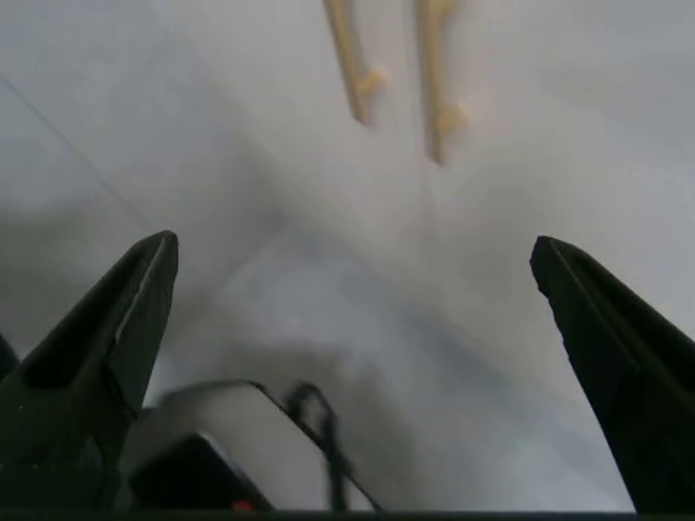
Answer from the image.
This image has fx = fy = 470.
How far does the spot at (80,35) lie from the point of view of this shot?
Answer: Measured from the camera, the spot at (80,35) is 56.0 centimetres away.
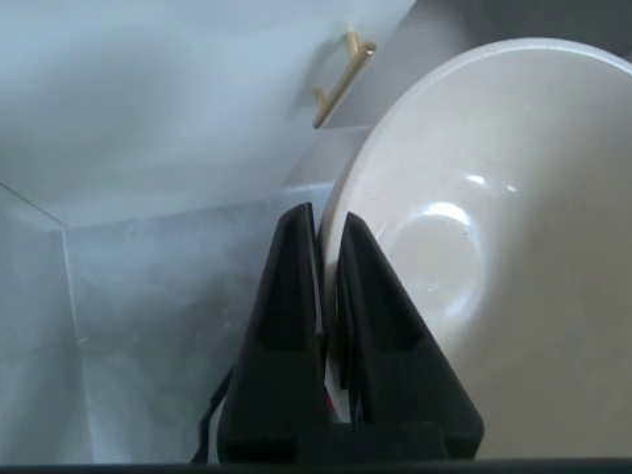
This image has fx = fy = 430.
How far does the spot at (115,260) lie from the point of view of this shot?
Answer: Measured from the camera, the spot at (115,260) is 85.1 centimetres away.
